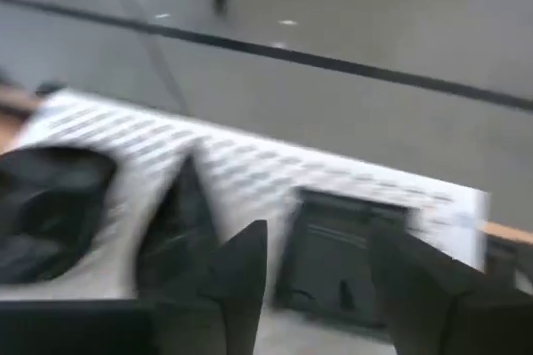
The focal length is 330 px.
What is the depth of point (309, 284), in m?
0.17
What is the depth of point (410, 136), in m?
1.34
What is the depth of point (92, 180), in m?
0.18
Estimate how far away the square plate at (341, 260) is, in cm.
16.5
